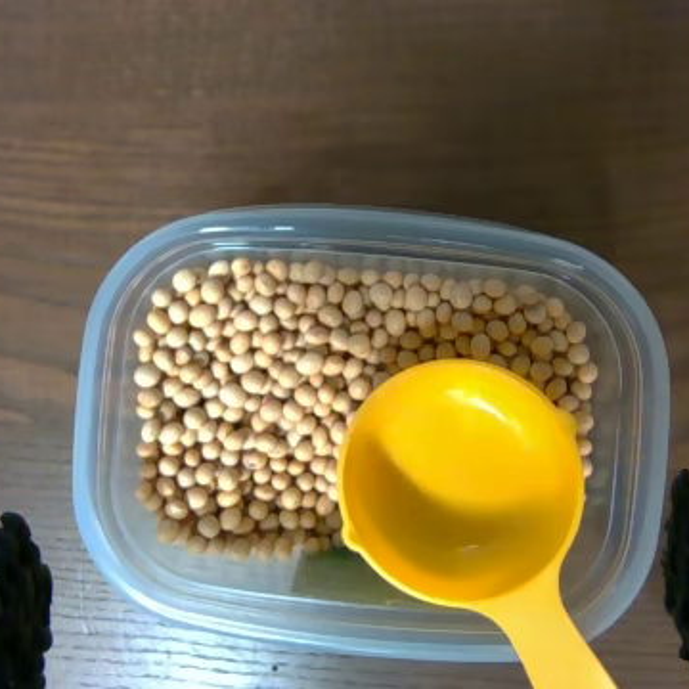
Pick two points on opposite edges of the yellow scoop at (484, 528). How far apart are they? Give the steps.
Actual size: about 6.0 cm
Edges: (353, 548), (581, 515)
Apparent size = sqrt((581 - 353)^2 + (548 - 515)^2) = 230 px
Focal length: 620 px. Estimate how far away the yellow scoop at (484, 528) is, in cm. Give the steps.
Depth = focal length * actual size / apparent size = 620 * 6.0 / 230 = 16.2 cm
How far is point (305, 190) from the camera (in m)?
0.243
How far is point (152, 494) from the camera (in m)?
0.185
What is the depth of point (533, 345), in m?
0.187
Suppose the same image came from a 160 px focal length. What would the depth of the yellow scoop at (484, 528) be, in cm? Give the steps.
Depth = focal length * actual size / apparent size = 160 * 6.0 / 230 = 4.2 cm
